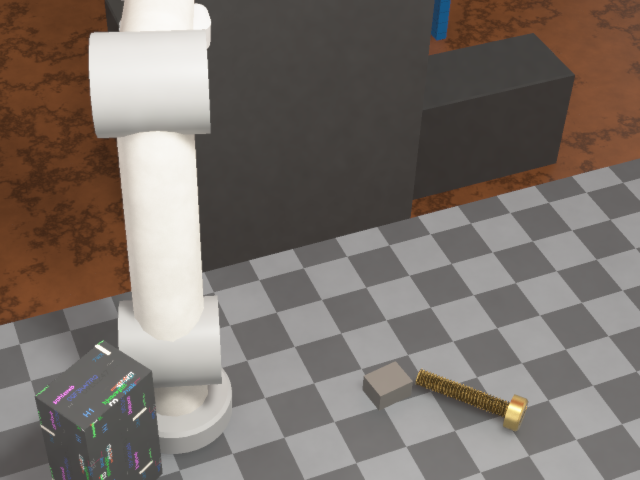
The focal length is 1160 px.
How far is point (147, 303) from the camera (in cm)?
113.3
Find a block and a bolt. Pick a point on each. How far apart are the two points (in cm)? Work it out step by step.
Block: pixel (387, 385), depth: about 127.9 cm
Bolt: pixel (477, 398), depth: about 126.9 cm
Difference in the image plane: about 9.9 cm
Depth difference = 127.9 - 126.9 = 1.0 cm
Distance = sqrt(difference in the image plane^2 + depth difference^2) = sqrt(9.9^2 + 1.0^2) = 10.0 cm
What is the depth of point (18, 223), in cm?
264.6
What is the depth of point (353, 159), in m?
2.20
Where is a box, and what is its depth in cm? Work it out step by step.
Location: (101, 419)
Opposite edges: (39, 419), (155, 407)
Apparent size = sqrt((155 - 39)^2 + (419 - 407)^2) = 117 px
Actual size: about 11.2 cm
Distance = focal length * actual size / apparent size = 1160 * 11.2 / 117 = 111.0 cm
